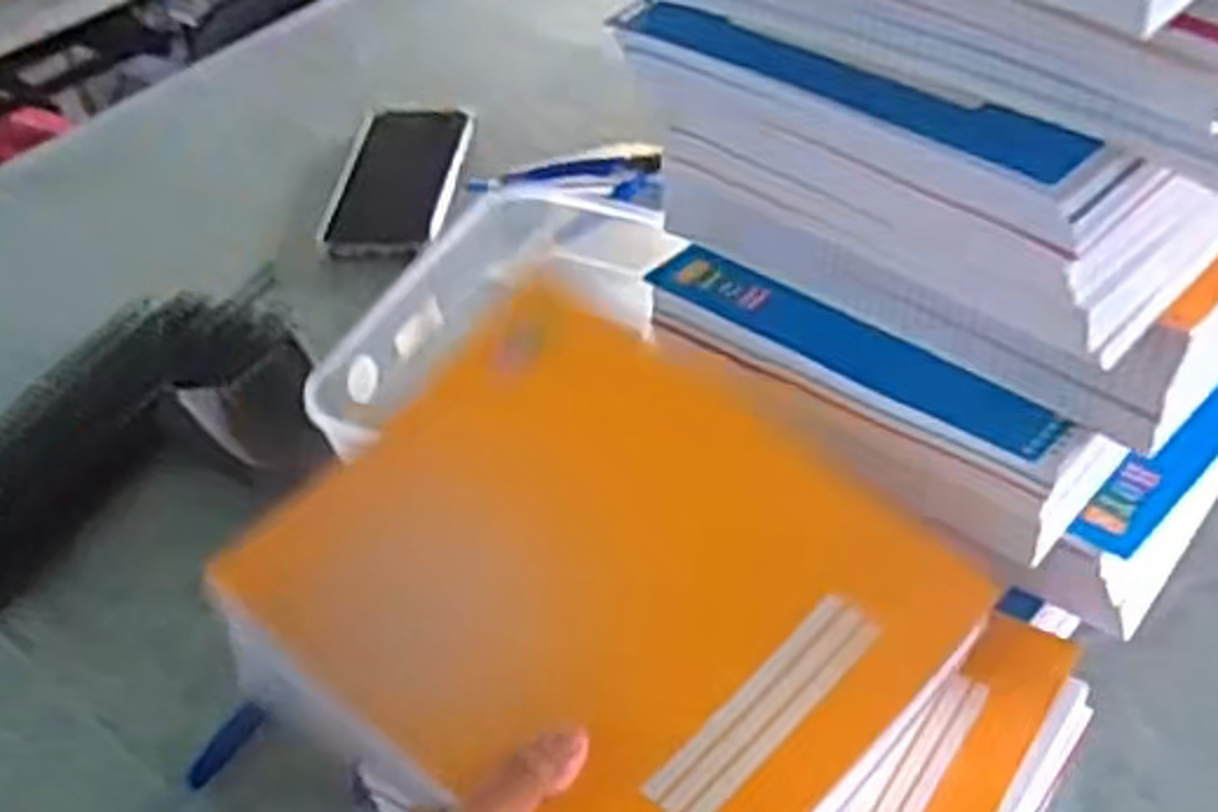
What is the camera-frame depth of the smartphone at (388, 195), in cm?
96.5
